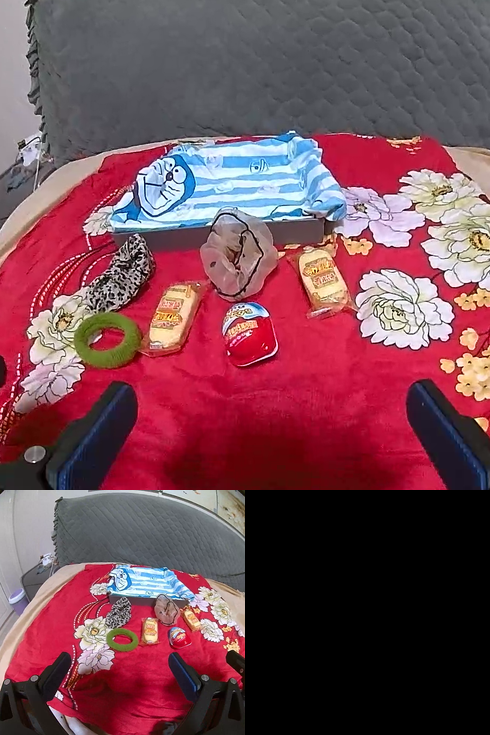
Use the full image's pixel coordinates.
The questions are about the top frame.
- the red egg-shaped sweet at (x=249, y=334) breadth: 4.5 centimetres
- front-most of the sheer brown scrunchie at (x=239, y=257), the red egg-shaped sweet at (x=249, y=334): the red egg-shaped sweet
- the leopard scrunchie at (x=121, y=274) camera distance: 37.7 centimetres
